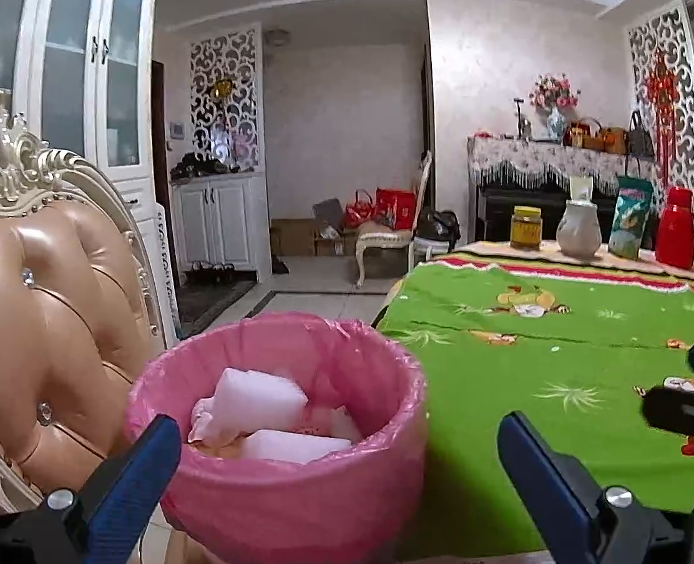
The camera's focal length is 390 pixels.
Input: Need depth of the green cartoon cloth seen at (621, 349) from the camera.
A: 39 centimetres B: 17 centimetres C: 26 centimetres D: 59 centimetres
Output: A: 39 centimetres
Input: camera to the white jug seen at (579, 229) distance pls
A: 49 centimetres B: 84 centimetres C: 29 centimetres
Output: B: 84 centimetres
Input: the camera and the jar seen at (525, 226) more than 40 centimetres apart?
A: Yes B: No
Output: A: Yes
